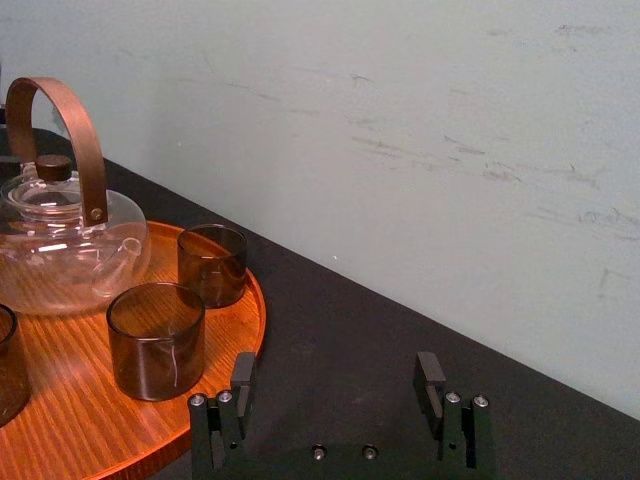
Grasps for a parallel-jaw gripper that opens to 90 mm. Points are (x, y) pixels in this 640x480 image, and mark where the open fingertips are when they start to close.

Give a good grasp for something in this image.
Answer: [[91, 345], [217, 332]]

